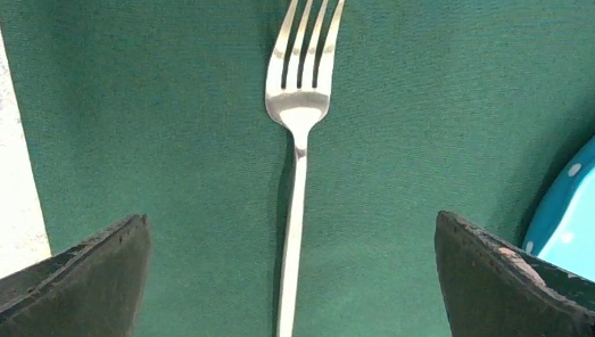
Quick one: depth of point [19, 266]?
20.2 cm
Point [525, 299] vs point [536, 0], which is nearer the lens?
Point [525, 299]
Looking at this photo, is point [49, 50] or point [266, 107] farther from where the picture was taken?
Point [266, 107]
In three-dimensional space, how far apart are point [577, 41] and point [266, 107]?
14.8 cm
